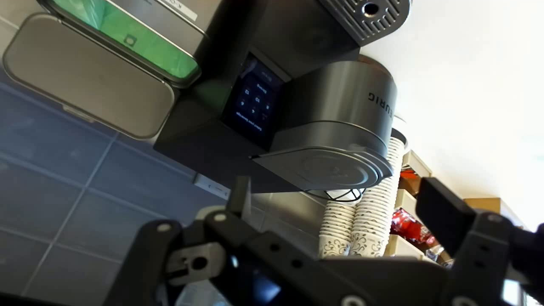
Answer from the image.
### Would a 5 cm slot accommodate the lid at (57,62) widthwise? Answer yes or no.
No.

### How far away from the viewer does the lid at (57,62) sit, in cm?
47.1 cm.

